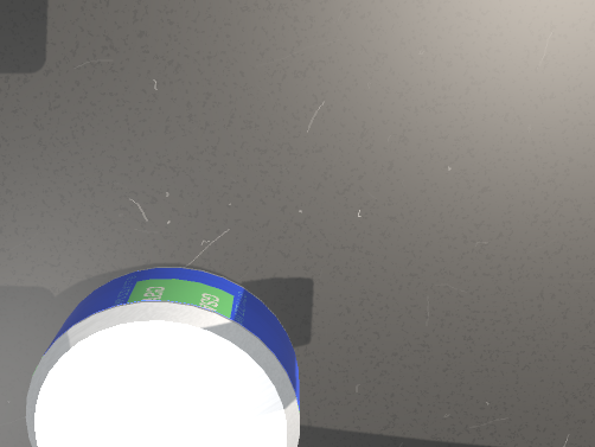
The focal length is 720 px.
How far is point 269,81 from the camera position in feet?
0.718

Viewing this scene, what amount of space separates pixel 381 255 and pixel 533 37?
82 millimetres

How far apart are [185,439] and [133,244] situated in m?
0.064

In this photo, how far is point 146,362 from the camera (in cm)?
21.0

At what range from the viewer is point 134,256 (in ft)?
0.778

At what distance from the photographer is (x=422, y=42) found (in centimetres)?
21.6

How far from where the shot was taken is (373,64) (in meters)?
0.218

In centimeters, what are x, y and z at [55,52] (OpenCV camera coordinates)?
(-7.3, -5.1, 21.5)

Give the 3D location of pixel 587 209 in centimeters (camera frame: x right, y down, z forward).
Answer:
(9.4, -0.5, 23.4)

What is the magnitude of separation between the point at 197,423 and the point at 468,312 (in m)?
0.098

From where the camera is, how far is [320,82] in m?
0.219

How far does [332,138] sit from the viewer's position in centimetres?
22.5

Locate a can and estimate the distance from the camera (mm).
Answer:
(167, 402), 215 mm

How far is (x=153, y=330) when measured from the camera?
207 millimetres
